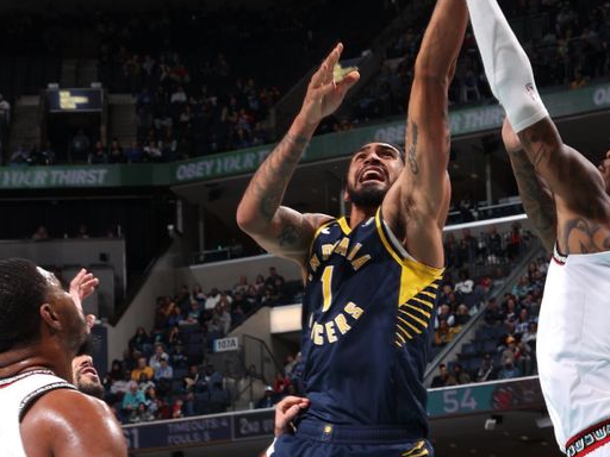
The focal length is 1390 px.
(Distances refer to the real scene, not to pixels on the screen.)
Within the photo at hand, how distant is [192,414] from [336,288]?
24.3m

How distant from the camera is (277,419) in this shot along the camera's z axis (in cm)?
576

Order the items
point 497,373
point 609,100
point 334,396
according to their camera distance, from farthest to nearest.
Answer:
point 609,100
point 497,373
point 334,396

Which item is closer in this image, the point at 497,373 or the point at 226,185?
the point at 497,373

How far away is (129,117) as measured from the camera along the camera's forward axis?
39809 millimetres

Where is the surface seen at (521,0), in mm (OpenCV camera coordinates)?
(5749, -6067, 36854)

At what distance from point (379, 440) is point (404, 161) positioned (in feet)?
3.99

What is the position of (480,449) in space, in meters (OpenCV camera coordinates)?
(3.98, 5.01, 31.39)

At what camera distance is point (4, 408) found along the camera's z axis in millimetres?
3904

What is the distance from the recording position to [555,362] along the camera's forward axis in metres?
4.81

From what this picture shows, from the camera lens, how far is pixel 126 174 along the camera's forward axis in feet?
121

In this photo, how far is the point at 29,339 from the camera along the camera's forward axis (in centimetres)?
403

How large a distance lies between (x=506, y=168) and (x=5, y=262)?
31541mm

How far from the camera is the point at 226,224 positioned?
40.1 metres

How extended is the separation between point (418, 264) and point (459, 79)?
28299 mm

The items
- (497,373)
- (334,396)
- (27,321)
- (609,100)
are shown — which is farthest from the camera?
(609,100)

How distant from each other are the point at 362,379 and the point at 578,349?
117 cm

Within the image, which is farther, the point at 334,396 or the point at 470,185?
the point at 470,185

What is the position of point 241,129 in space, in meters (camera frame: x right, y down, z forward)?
(-1.69, -2.64, 36.91)

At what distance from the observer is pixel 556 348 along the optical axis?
4810 mm

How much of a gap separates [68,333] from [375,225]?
2.14 m

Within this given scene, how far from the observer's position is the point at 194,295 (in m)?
35.5

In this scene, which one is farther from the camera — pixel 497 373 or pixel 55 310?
pixel 497 373
